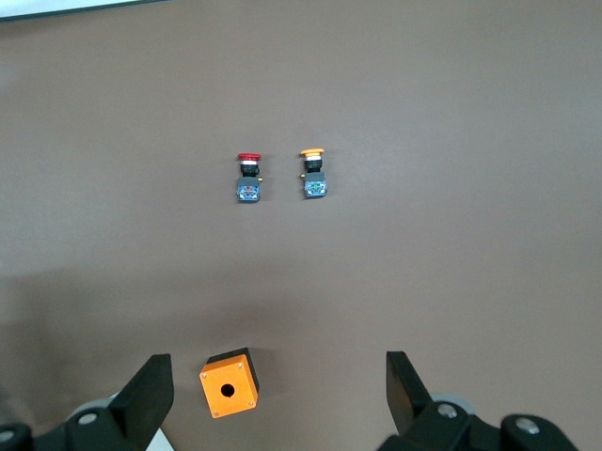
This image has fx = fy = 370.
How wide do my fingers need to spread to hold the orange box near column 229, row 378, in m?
0.081 m.

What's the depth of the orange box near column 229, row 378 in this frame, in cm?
57.1 cm.

